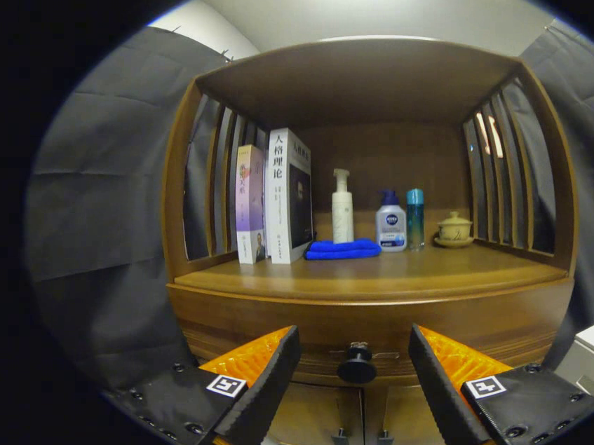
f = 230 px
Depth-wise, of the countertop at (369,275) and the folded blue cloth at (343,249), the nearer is the countertop.
